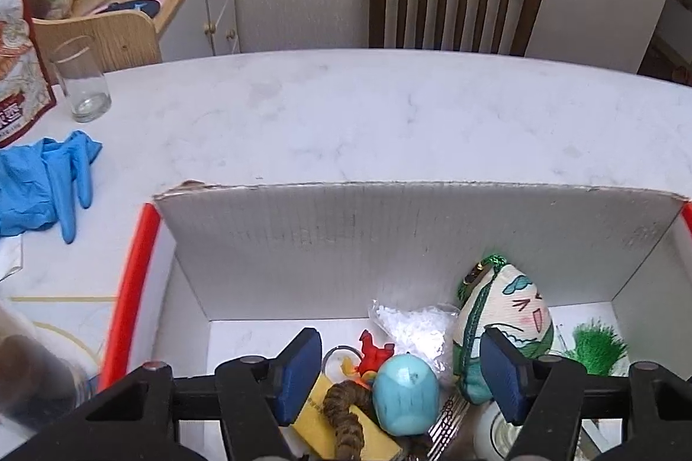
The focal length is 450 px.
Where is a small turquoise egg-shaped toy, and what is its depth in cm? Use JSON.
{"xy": [406, 400], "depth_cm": 18.9}
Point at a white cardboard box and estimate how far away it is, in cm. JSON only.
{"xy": [418, 234], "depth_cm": 21.5}
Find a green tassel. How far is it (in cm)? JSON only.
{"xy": [596, 347], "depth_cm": 26.1}
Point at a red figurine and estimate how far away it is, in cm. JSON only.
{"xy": [374, 351], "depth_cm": 20.9}
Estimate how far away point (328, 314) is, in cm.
25.7
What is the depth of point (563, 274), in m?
0.255
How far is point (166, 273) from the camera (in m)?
0.175
